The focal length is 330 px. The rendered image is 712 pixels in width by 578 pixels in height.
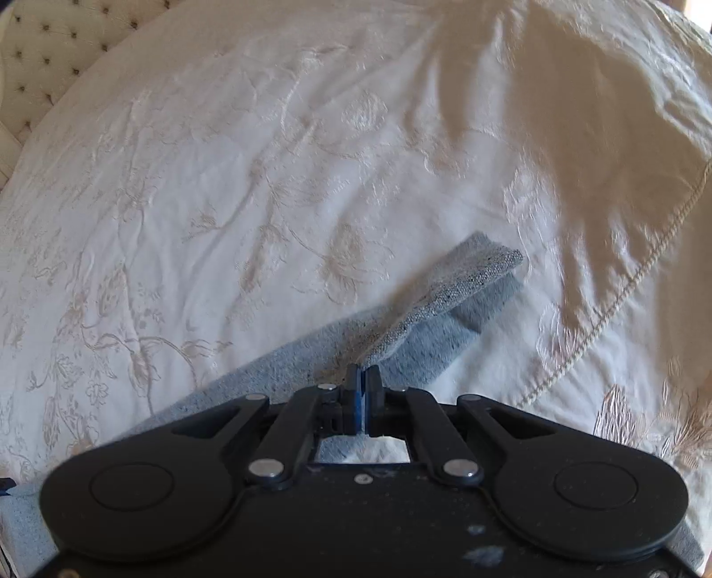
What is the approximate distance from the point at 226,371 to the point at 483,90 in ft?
1.135

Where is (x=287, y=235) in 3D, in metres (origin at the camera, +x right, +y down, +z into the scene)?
(-0.068, -0.050, 0.278)

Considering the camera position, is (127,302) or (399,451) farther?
(127,302)

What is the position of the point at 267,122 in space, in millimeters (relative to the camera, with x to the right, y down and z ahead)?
(-119, -206, 349)

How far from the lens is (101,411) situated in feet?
0.756

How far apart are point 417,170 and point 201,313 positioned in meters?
0.226

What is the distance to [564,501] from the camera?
0.042 meters

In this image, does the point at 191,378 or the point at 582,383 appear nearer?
the point at 582,383

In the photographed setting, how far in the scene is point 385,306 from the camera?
23.5cm

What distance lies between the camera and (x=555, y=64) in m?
0.223

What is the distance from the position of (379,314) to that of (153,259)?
24.3cm

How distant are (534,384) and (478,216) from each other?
135mm

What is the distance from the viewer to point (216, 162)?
1.102ft

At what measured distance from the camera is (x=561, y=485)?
46 mm

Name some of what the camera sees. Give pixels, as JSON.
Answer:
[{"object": "cream button-tufted headboard", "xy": [48, 48]}]

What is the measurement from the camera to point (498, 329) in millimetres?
214

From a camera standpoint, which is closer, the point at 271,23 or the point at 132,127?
the point at 132,127

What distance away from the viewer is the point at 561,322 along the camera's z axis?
204 mm
